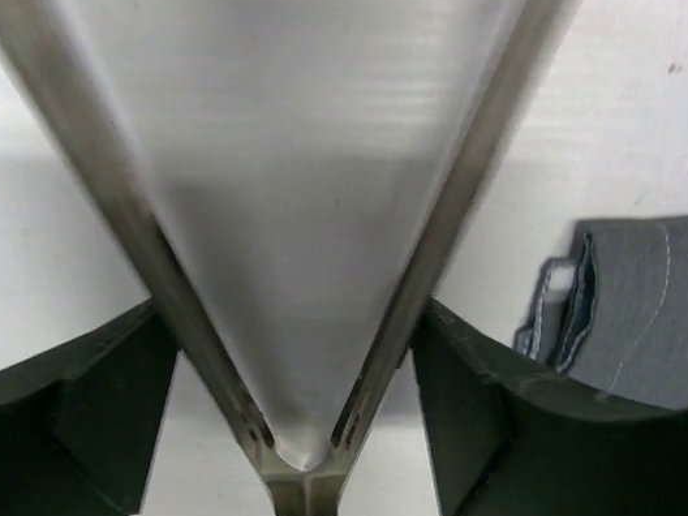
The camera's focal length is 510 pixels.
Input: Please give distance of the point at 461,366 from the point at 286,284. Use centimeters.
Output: 6.1 cm.
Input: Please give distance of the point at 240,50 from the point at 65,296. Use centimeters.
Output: 8.8 cm.
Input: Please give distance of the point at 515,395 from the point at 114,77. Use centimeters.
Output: 10.5 cm.
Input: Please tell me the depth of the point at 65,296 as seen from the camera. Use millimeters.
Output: 144 mm.
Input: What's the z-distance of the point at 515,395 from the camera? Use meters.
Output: 0.078 m.
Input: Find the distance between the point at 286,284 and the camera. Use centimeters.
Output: 14.5 cm.
